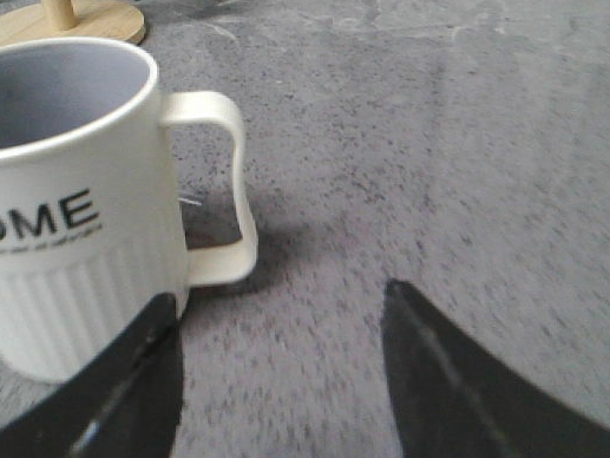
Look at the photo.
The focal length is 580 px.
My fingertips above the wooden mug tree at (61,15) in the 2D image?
no
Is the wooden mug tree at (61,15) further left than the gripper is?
yes
